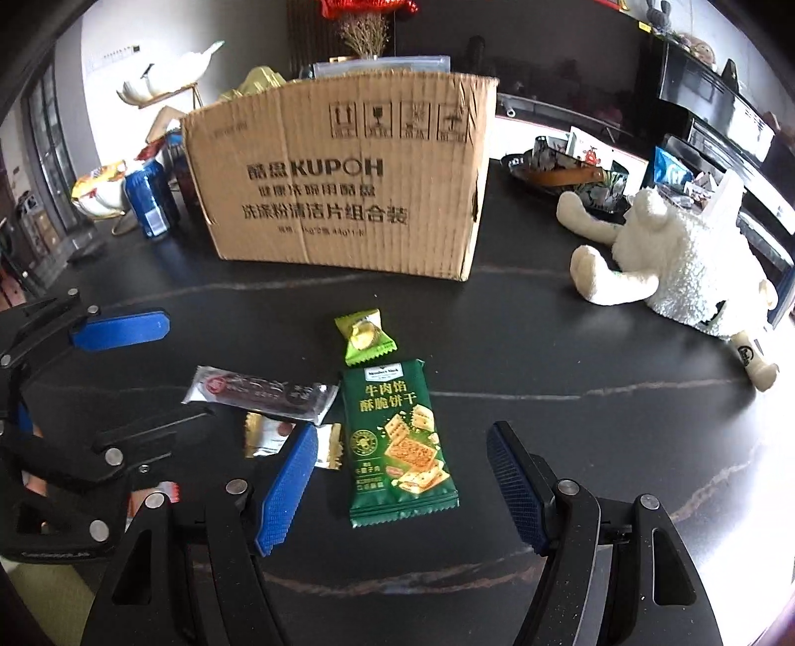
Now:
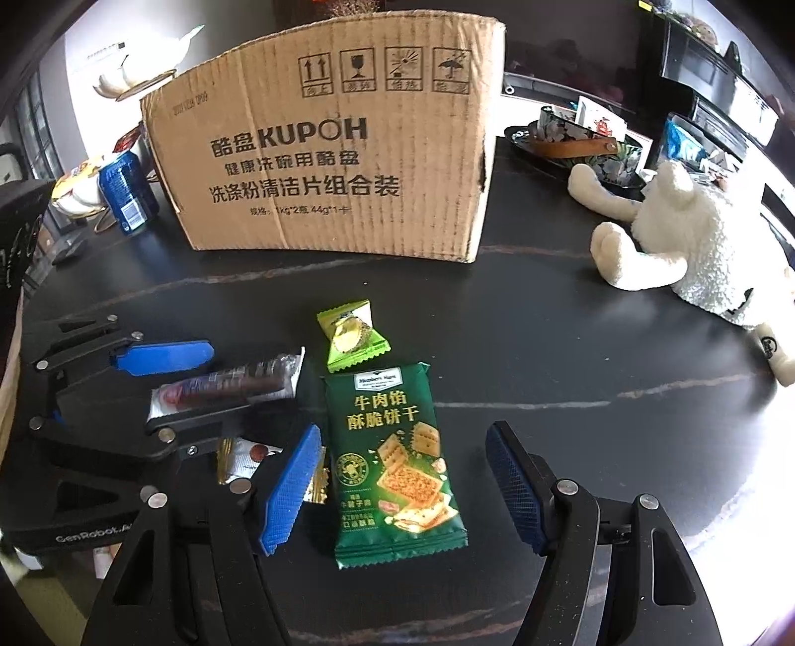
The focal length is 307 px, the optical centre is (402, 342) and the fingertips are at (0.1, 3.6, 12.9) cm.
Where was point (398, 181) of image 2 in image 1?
[406, 212]
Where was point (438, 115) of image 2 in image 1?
[441, 159]
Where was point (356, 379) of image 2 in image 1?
[366, 372]
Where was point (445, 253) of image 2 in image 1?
[443, 272]
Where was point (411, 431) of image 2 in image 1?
[411, 412]
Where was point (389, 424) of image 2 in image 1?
[393, 407]
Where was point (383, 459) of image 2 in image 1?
[389, 434]
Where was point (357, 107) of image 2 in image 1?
[376, 149]
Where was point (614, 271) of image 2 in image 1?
[589, 288]
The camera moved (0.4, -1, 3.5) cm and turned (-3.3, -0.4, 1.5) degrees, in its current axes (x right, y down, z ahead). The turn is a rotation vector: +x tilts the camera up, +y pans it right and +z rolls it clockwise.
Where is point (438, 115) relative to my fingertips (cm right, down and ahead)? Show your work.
Match in image 1: (441, 159)
Lens distortion: too large to triangulate
Estimated depth ≈ 11.2 cm
Right of the camera ≈ 1.7 cm
Down from the camera ≈ -10.5 cm
From the fingertips = (right, down, depth) − fingertips = (1.7, -10.5, 11.2) − (0.1, 3.6, 12.9) = (1.6, -14.1, -1.7) cm
If I closed now, would that point be between the fingertips? no
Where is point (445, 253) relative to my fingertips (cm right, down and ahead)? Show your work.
Match in image 1: (443, 272)
Lens distortion: small
With the camera's turn undone = (443, 272) rotated by (3.3, 0.4, -1.5) degrees = (444, 252)
Shift in x = 444 − 445 = -1 px, too small to triangulate
Estimated depth ≈ 18.2 cm
Right of the camera ≈ 2.6 cm
Down from the camera ≈ -5.5 cm
From the fingertips = (right, down, depth) − fingertips = (2.6, -5.5, 18.2) − (0.1, 3.6, 12.9) = (2.5, -9.1, 5.3) cm
If I closed now, would that point be between the fingertips? no
